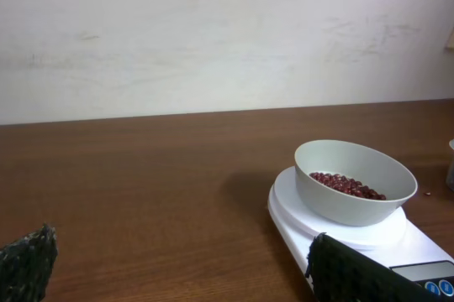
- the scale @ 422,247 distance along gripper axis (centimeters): 14.1
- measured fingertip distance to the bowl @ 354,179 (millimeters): 332
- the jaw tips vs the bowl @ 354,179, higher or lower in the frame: lower
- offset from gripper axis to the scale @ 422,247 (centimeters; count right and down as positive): (24.8, 14.3)
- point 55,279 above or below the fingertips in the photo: below
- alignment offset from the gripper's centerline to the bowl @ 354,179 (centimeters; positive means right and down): (21.5, 11.4)
